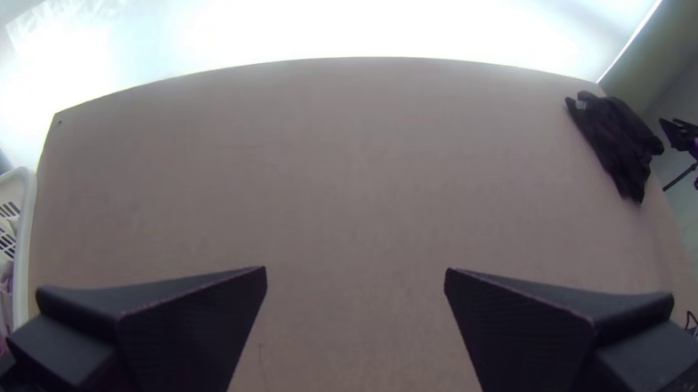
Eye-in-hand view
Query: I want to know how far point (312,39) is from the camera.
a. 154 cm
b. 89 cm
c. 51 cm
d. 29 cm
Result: c. 51 cm
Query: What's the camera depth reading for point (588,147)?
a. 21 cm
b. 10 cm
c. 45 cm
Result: c. 45 cm
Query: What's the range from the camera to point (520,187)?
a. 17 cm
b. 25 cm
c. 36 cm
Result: c. 36 cm
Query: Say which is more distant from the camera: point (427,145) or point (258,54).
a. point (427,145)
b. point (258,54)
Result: b. point (258,54)
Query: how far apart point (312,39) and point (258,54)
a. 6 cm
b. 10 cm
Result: b. 10 cm
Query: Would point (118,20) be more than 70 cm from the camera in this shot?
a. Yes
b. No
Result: b. No
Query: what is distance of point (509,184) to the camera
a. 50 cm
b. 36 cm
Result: b. 36 cm
